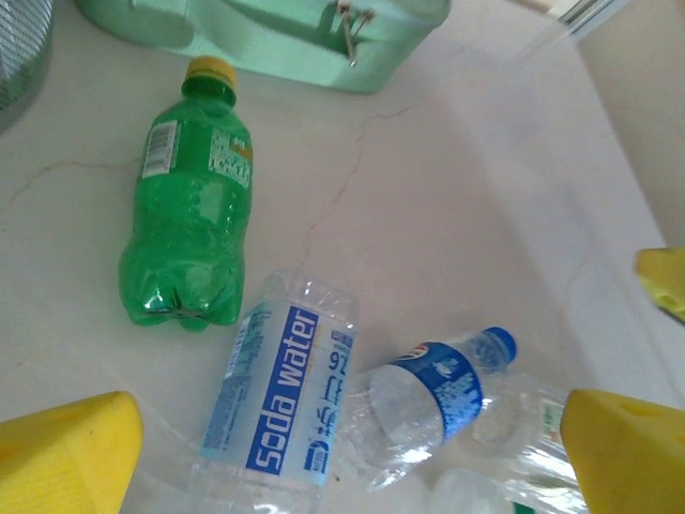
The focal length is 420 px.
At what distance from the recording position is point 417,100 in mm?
412

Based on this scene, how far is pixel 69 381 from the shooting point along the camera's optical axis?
203mm

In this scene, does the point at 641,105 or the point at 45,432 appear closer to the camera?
the point at 45,432

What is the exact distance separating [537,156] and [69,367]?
0.490 m

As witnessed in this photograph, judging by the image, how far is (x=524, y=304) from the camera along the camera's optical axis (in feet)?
1.275

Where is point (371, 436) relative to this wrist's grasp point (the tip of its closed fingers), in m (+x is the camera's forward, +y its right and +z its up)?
(0.131, 0.014, -0.061)

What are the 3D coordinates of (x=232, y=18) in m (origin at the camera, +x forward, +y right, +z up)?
(0.259, -0.068, 0.147)

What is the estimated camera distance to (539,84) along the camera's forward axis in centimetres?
55.3

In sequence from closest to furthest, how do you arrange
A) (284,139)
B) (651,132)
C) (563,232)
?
(284,139) → (563,232) → (651,132)

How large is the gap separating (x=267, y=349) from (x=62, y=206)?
13.9 cm

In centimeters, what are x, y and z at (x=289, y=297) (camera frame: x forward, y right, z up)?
(21.7, -2.8, -2.1)

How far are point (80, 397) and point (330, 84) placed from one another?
0.919 ft

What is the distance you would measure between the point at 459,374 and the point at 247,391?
12.7cm

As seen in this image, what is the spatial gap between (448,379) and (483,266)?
161 millimetres

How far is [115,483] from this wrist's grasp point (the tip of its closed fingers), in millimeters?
50

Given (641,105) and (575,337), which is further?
(641,105)

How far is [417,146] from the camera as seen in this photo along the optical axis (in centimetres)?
38.9

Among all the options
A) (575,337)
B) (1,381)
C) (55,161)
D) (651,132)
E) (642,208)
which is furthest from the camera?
(651,132)

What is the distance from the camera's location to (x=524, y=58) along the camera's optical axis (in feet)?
1.827

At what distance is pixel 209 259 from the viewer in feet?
0.660

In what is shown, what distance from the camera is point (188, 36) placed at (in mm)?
274

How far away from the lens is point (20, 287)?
206 millimetres

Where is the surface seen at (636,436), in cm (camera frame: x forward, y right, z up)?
(7.1, 5.0, -3.1)

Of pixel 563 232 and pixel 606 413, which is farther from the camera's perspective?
pixel 563 232

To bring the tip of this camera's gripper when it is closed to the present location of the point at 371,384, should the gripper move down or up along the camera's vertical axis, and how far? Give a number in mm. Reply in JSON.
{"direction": "down", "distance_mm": 40}

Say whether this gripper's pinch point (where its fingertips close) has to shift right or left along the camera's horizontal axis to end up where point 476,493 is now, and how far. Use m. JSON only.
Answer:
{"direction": "right", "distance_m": 0.078}

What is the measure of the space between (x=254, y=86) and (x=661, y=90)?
0.639 meters
